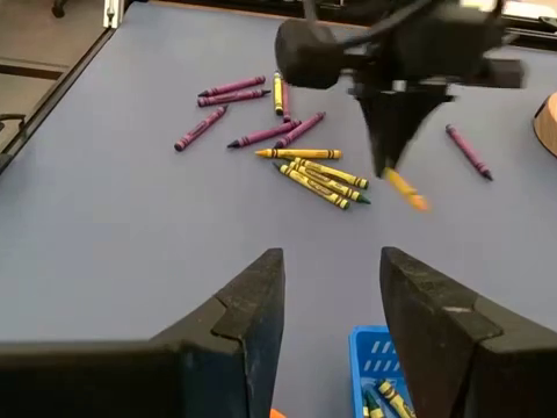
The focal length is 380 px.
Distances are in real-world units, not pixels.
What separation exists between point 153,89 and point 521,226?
43.8 cm

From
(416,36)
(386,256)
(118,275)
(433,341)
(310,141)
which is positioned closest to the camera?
(433,341)

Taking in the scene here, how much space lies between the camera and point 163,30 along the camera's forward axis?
0.565m

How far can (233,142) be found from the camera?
0.404 m

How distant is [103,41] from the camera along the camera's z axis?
0.533 meters

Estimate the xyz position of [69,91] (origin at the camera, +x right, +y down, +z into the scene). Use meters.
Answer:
(-0.249, -0.140, 0.458)

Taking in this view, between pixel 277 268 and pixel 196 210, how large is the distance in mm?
270

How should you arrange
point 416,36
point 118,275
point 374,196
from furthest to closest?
point 374,196
point 118,275
point 416,36

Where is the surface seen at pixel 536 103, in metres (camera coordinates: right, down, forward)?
(0.355, -0.145, 0.500)

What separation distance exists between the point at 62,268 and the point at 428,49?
31.3 centimetres

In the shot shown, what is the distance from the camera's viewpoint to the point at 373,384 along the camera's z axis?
0.854 ft

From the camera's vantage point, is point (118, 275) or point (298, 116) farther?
point (298, 116)

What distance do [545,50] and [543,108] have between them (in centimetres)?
23.7

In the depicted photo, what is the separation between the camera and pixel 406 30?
250mm

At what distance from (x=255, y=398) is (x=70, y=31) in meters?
2.570

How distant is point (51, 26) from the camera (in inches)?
85.15

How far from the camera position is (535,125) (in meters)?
0.459

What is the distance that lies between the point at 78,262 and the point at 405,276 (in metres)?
0.298

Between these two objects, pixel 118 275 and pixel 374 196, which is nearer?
pixel 118 275

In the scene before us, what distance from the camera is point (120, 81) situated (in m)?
0.475

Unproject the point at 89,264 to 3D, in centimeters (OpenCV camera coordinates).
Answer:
(-15.2, 4.5, 31.1)

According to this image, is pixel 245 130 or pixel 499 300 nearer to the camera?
pixel 499 300

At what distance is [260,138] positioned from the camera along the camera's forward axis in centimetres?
41.4
